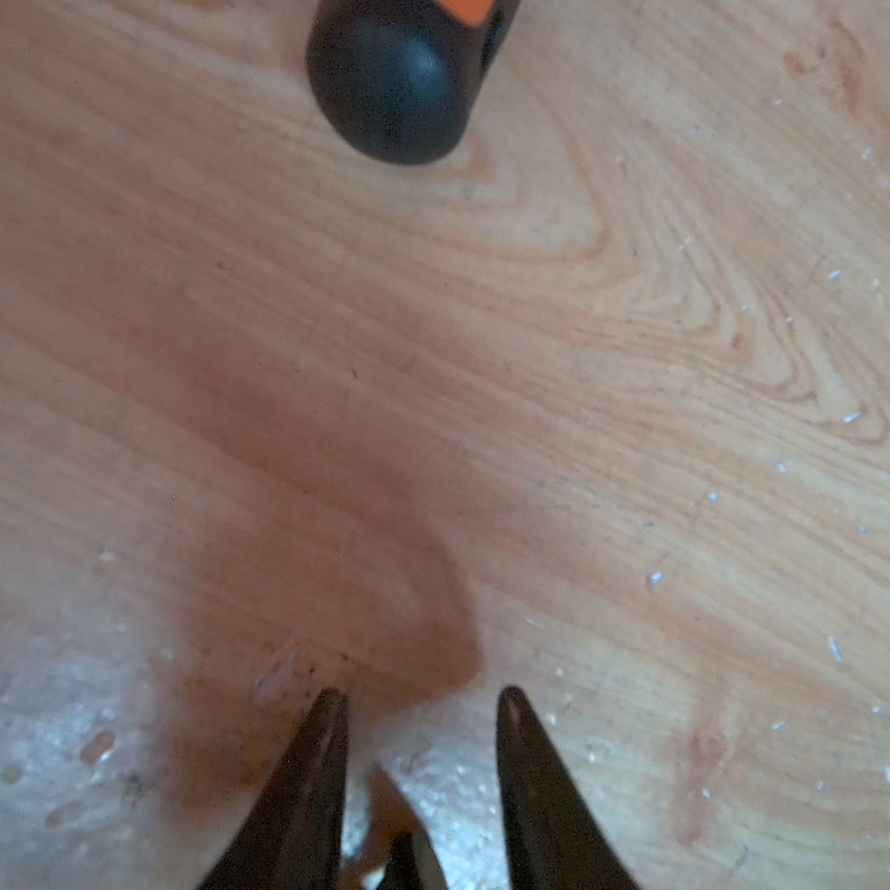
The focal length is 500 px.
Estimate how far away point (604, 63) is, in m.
0.116
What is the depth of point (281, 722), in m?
0.091
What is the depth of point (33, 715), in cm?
8.0
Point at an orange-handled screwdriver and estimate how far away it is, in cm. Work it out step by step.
Position in the image: (391, 84)
Edge pixels: (310, 83), (483, 83)
Span in pixels = 483 - 310 = 173 px
True span: about 2.8 cm
Distance = focal length * true span / span in pixels = 500 * 2.8 / 173 = 8.1 cm
